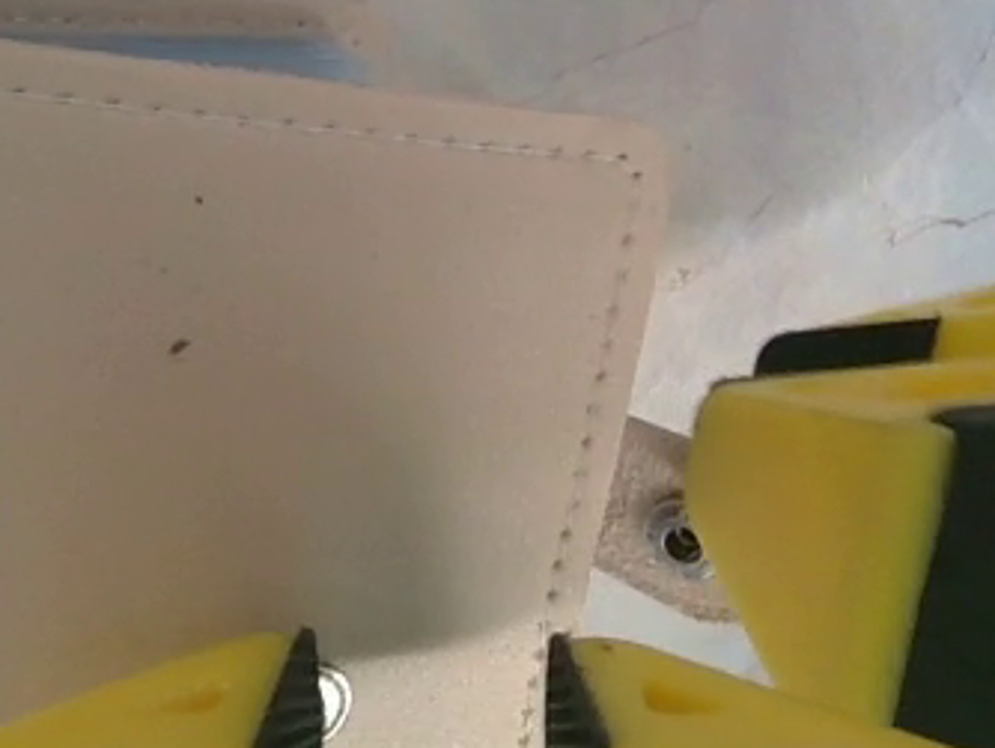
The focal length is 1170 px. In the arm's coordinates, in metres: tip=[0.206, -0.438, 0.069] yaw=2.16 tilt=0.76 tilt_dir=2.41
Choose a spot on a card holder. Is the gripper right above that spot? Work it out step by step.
Card holder: pixel (40, 368)
Going straight down, the gripper lands at: (382, 662)
Error right in the image ≈ -0.020 m
Error up in the image ≈ 0.028 m
Image right, in the arm's axes = (cos(yaw), sin(yaw)) = (cos(2.16), sin(2.16)) = (-0.556, 0.831)
Image up, in the arm's axes = (-sin(yaw), cos(yaw)) = (-0.831, -0.556)
Move = error right · image right + error up · image up = -0.020 · (-0.556, 0.831) + 0.028 · (-0.831, -0.556) = (-0.012, -0.032) m
Goal = tip + move = (0.206, -0.438) + (-0.012, -0.032) = (0.194, -0.470) m
Distance to move = √((-0.012)² + (-0.032)²) = 0.034 m
Lined up (within 0.02 m)? 0.034 ≥ 0.02, so no
